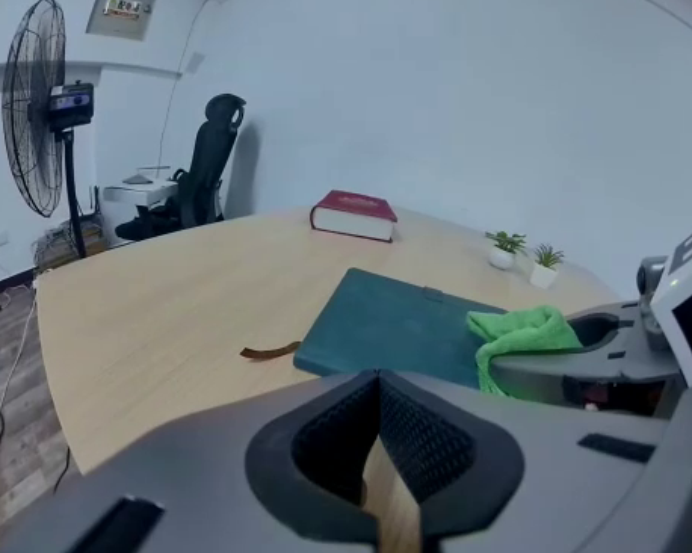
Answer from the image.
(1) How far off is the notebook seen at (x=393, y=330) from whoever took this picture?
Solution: 19.7 centimetres
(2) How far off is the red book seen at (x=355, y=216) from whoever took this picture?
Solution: 43.9 centimetres
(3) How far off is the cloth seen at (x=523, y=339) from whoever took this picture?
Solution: 13.0 centimetres
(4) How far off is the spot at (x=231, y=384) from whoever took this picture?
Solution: 14.7 centimetres
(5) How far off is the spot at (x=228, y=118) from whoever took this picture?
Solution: 97.8 centimetres
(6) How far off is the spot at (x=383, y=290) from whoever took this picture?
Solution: 24.9 centimetres
